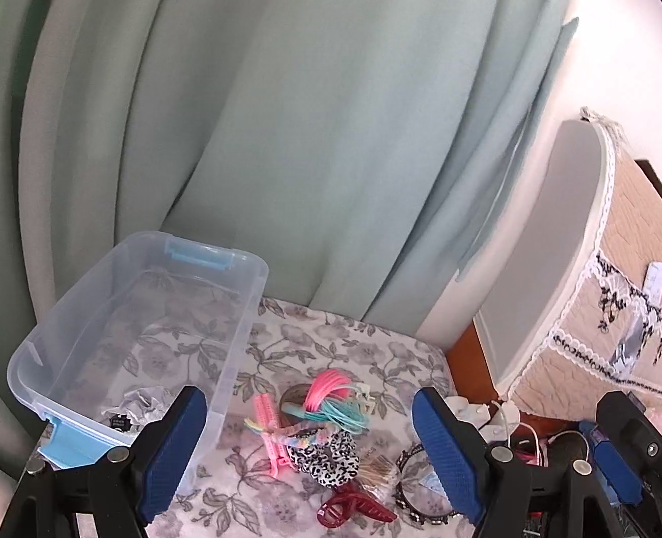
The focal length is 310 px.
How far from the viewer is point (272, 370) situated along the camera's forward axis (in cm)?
46.2

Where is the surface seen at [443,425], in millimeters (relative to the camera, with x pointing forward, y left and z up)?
(83, -36, -47)

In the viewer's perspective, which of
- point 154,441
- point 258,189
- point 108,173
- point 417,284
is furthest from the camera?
point 417,284

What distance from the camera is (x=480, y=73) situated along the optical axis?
0.37 m

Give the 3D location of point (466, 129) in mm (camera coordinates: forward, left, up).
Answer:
(421, -211, 222)

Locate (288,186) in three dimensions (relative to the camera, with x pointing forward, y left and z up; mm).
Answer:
(456, 61, 124)

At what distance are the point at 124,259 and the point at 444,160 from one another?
0.49m

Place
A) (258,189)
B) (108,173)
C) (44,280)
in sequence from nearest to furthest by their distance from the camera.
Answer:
(44,280)
(108,173)
(258,189)

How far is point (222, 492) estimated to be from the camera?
0.27 meters

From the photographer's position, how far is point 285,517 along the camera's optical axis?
10.62 inches

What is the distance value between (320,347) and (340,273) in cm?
13.4

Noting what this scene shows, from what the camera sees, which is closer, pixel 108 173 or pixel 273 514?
pixel 273 514

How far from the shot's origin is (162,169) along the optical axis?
1.330ft

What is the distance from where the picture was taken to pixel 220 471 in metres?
0.29

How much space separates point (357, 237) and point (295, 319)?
0.20 m

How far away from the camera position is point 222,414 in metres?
0.21

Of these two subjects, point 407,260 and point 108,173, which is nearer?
point 108,173

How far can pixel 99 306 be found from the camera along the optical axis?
30.2 centimetres

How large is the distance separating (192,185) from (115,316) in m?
0.26

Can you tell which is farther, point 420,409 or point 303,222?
point 303,222

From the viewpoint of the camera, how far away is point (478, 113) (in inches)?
15.83

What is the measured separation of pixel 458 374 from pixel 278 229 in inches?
17.43

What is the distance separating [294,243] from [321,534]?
0.44 metres
